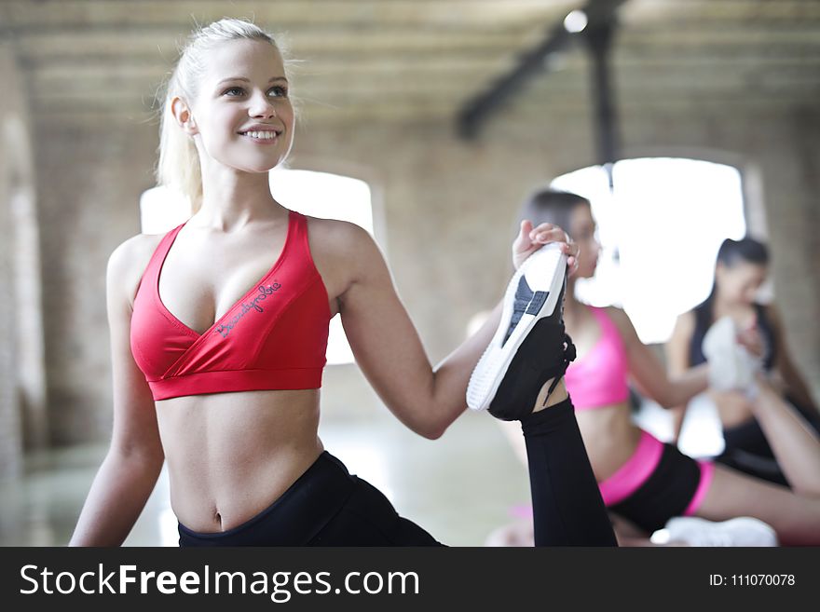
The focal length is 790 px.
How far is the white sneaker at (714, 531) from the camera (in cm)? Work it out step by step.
Edges: (651, 535), (776, 535)
True size parallel to the image plane: about 27.4 cm
Apparent size = 776 - 651 = 125 px
Depth = focal length * true size / apparent size = 790 * 27.4 / 125 = 173.2 cm
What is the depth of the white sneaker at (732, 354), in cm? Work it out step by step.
Edges: (729, 316), (729, 391)
True size parallel to the image plane: about 20.5 cm
Apparent size = 391 - 316 = 75 px
Depth = focal length * true size / apparent size = 790 * 20.5 / 75 = 215.9 cm
